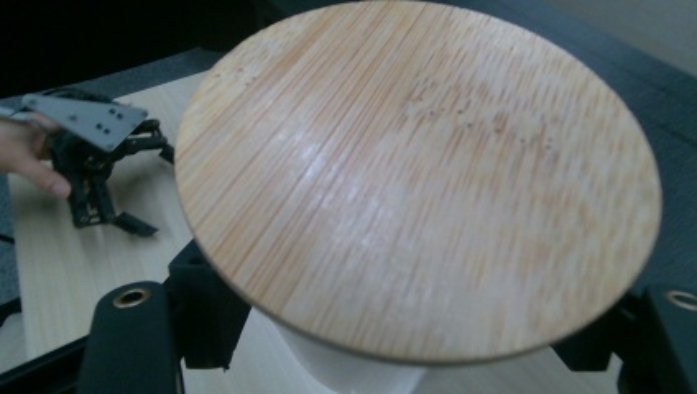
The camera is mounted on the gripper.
The spot at pixel (22, 201) or the spot at pixel (276, 343), farther from camera? Answer in a sentence.

Checking the spot at pixel (22, 201) against the spot at pixel (276, 343), the farther from the camera turns out to be the spot at pixel (22, 201).

The spot at pixel (127, 166) or the spot at pixel (79, 284), farther from camera? Answer in a sentence.

Checking the spot at pixel (127, 166) against the spot at pixel (79, 284), the farther from the camera turns out to be the spot at pixel (127, 166).

The spot at pixel (186, 329) or the spot at pixel (50, 247), farther from camera? Answer in a sentence.

Checking the spot at pixel (186, 329) against the spot at pixel (50, 247), the farther from the camera turns out to be the spot at pixel (50, 247).

